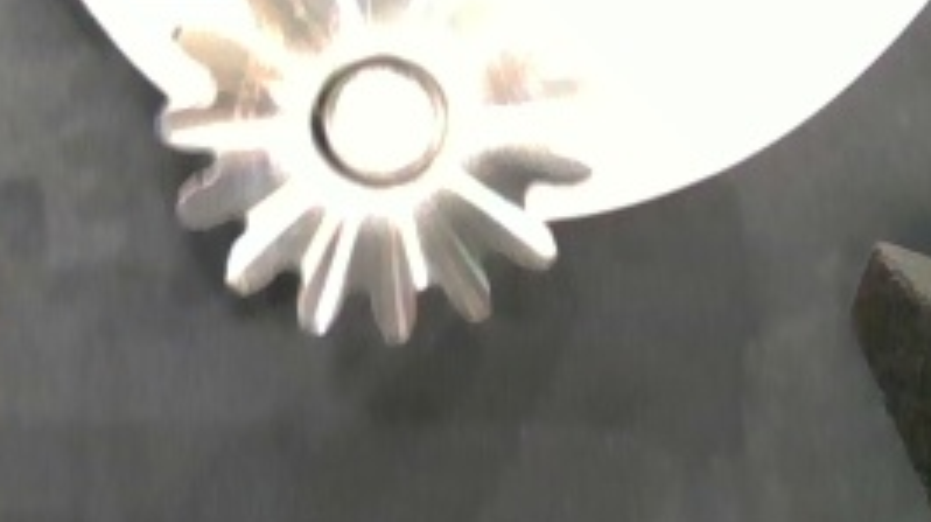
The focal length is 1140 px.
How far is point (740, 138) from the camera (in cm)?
16.1
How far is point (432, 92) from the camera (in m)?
0.127
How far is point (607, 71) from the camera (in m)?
0.159
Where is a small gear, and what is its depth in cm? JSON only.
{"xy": [379, 124], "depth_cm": 12.7}
